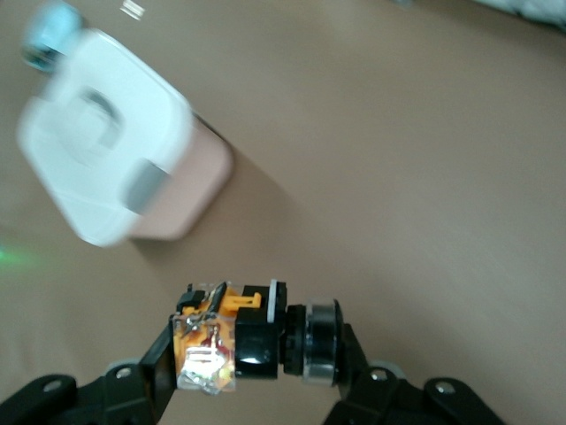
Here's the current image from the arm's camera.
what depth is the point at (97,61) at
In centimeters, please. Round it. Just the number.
53
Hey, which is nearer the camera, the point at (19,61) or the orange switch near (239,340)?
orange switch near (239,340)
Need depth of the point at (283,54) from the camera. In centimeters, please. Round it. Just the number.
59
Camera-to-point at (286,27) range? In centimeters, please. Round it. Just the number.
60
